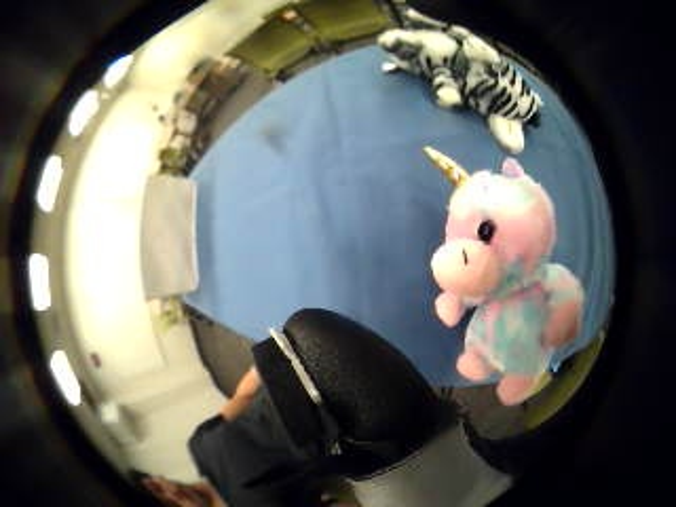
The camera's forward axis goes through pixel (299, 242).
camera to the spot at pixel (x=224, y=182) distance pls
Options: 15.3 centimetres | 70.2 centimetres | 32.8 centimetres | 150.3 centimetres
32.8 centimetres
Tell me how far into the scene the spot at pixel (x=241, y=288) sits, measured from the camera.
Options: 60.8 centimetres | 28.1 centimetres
28.1 centimetres
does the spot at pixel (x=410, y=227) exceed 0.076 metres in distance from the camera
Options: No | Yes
Yes
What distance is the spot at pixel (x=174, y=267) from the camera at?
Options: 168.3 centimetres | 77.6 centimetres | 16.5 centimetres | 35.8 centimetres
35.8 centimetres
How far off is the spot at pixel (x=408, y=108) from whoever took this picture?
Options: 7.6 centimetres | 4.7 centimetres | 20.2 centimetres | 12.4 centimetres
12.4 centimetres
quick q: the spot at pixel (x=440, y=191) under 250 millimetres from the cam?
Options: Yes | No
Yes
